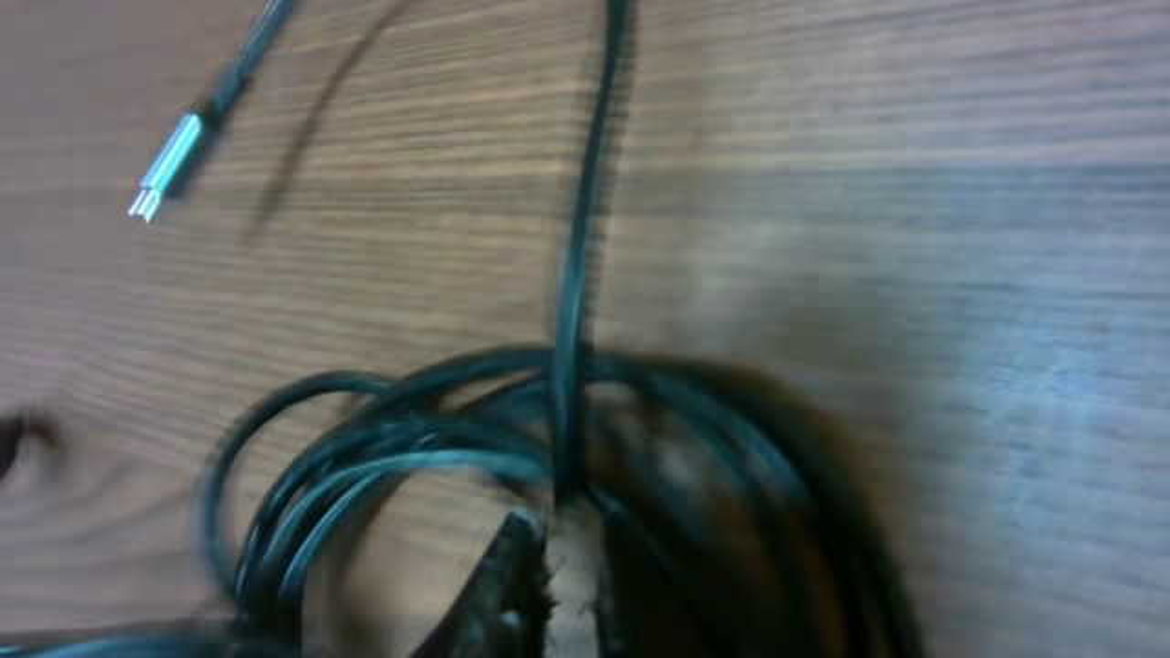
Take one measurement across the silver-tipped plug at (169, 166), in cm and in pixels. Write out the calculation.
Real size ~ 3.9 cm
Edge pixels: (138, 215), (200, 120)
Size in pixels = sqrt((200 - 138)**2 + (215 - 120)**2) = 113 px
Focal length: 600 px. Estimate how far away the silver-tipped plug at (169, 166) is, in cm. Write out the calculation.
Distance = focal length * real size / size in pixels = 600 * 3.9 / 113 = 20.7 cm
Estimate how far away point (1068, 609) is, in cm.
8.6
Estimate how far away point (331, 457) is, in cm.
13.3
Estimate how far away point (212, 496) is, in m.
0.165
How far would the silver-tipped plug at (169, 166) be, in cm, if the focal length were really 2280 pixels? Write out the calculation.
Distance = focal length * real size / size in pixels = 2280 * 3.9 / 113 = 78.7 cm
